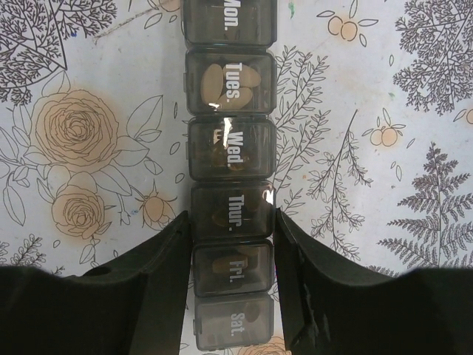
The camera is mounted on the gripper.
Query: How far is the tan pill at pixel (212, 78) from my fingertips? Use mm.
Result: 69 mm.
